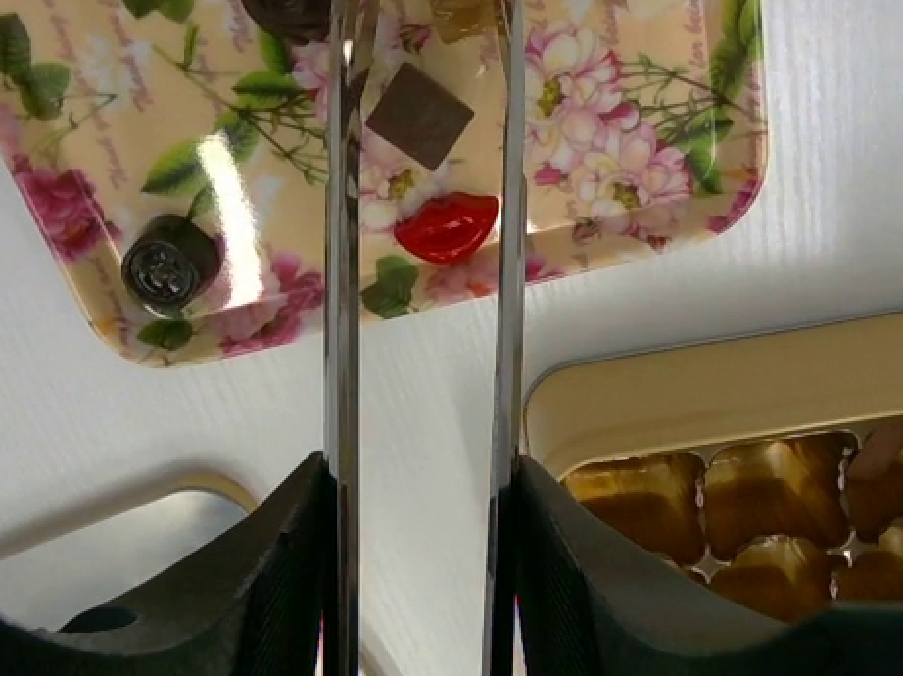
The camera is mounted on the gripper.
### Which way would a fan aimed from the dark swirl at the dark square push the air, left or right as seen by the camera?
Right.

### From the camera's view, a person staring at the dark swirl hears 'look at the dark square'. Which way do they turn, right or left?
Right.

